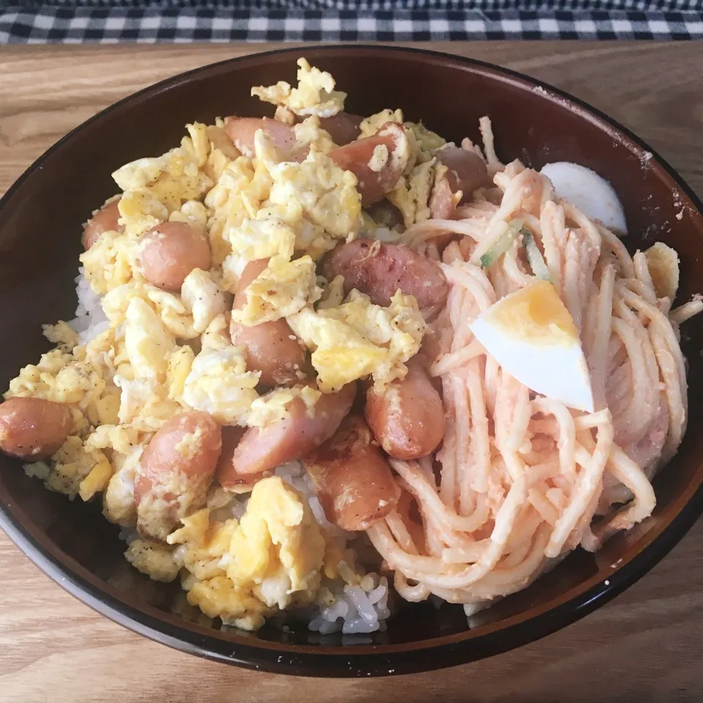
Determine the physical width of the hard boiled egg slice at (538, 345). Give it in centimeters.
2.1 cm
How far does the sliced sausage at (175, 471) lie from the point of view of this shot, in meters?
0.255 m
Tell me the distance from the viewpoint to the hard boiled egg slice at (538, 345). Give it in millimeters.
256 mm
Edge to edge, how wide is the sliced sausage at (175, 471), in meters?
0.018 m
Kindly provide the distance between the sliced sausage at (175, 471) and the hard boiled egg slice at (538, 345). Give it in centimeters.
9.5 cm
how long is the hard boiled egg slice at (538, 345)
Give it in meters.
0.036 m
